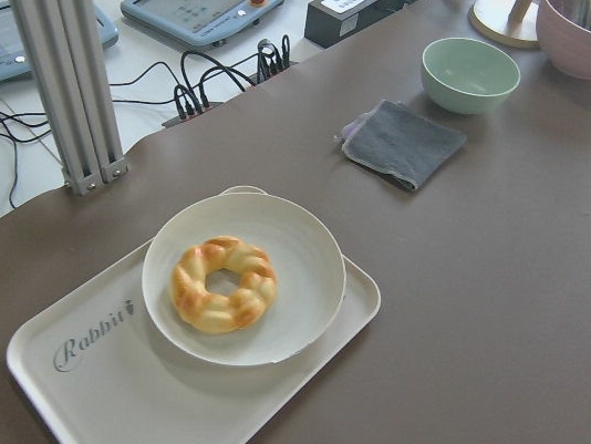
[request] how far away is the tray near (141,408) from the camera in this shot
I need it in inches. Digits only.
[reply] 17.5
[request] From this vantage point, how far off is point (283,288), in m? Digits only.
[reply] 0.531
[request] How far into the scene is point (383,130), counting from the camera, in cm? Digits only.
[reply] 69.9
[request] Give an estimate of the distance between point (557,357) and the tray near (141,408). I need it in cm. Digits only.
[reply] 40.5
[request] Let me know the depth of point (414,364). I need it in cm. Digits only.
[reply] 50.1
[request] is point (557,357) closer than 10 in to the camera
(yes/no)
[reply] No
